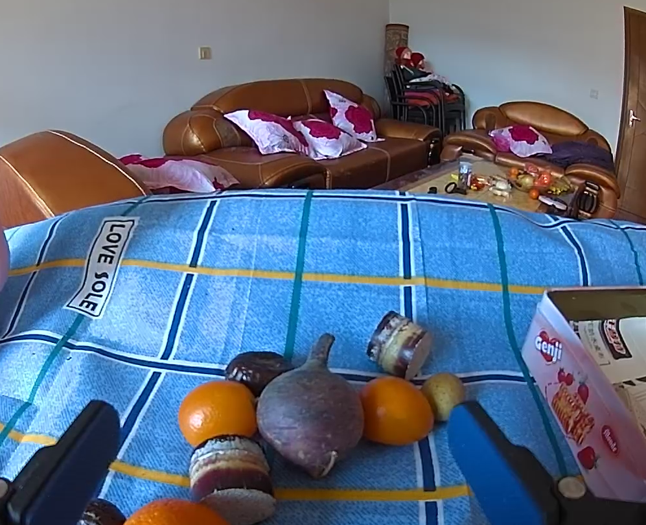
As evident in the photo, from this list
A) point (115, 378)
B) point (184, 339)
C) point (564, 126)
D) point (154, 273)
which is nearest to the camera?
point (115, 378)

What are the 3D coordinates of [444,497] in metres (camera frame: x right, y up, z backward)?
(0.058, -0.104, -0.151)

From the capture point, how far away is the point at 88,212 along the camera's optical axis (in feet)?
1.05

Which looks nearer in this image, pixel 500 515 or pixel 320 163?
pixel 500 515

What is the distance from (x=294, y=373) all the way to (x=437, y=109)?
3.76 meters

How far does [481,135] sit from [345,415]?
3.40 metres

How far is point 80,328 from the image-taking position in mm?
242

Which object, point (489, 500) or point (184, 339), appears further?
point (184, 339)

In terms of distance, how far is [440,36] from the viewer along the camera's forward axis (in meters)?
3.62

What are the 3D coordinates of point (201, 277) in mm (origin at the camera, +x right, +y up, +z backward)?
(-88, -10, -277)

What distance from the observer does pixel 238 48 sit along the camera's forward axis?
2498 millimetres

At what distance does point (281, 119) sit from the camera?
226.0 cm

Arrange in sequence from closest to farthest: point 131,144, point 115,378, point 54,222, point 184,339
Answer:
point 115,378, point 184,339, point 54,222, point 131,144

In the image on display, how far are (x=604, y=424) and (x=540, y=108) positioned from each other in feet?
12.59

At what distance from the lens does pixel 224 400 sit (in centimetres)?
17.0

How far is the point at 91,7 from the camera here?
158.4 cm

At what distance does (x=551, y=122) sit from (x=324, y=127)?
2175mm

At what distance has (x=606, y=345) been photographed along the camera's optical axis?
0.784 feet

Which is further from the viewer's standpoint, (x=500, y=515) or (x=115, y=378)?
(x=115, y=378)

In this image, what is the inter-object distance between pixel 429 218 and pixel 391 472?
19.9 centimetres

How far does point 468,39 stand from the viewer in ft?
11.40

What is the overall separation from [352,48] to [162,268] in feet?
12.57

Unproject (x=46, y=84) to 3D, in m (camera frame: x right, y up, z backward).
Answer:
(-1.407, 0.976, -1.554)
